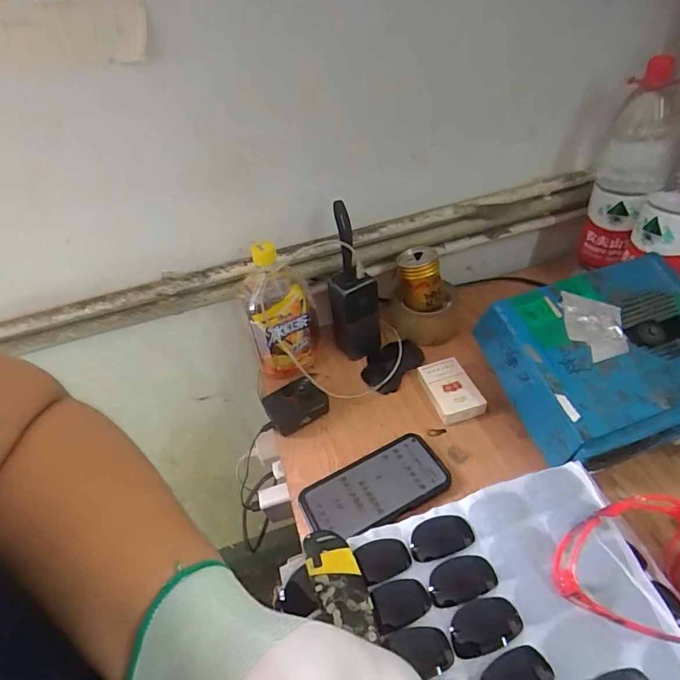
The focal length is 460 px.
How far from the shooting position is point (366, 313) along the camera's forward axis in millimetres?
633

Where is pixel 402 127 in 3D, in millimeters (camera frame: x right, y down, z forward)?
(79, -269, 578)

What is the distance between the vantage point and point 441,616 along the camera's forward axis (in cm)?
35.2

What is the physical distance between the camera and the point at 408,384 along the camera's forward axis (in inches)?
24.64

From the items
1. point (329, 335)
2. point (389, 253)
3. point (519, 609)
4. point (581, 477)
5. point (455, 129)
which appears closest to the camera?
point (519, 609)

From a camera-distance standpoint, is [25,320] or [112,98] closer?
[112,98]

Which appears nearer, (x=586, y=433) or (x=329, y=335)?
(x=586, y=433)

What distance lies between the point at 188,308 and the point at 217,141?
22.4cm

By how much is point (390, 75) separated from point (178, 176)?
281 mm

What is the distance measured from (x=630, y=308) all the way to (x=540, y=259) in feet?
1.026

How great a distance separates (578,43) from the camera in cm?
54.0

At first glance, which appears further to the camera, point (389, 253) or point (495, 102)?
point (389, 253)

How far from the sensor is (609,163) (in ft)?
2.246

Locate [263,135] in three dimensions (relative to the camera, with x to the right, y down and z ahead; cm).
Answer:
(-9.3, -24.9, 55.4)

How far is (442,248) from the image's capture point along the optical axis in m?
0.720

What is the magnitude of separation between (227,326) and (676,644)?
0.584 m

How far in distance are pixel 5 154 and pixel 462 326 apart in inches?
24.16

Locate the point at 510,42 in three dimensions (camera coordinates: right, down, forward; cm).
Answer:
(18.2, -31.7, 48.4)

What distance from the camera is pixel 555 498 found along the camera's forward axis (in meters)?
0.407

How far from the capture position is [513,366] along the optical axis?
0.522m

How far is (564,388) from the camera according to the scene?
468 mm

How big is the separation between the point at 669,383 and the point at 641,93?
0.389 m

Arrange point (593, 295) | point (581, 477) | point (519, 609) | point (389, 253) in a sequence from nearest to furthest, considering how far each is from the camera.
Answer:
point (519, 609) → point (581, 477) → point (593, 295) → point (389, 253)
